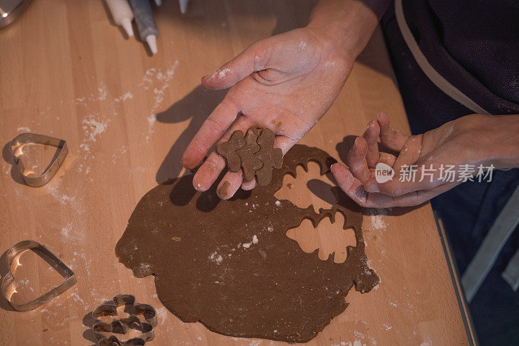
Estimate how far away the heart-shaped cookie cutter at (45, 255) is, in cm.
59.9
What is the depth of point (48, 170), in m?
0.645
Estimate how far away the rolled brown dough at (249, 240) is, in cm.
61.3
